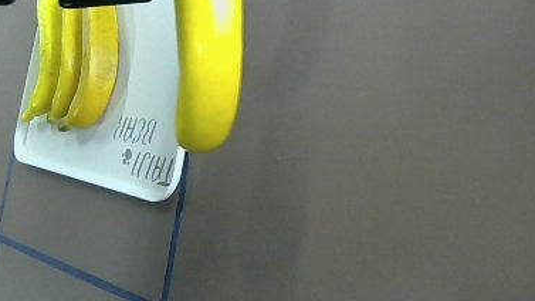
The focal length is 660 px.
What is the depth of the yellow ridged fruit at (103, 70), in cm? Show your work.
True size ≈ 4.2 cm
Edge pixels: (81, 66), (117, 74)
Size in pixels = √((117 - 81)² + (74 - 66)²) = 37 px
Depth = focal length · true size / size in pixels = 660 · 4.2 / 37 = 74.9 cm
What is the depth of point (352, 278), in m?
0.52
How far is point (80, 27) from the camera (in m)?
0.77
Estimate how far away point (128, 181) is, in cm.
72.8
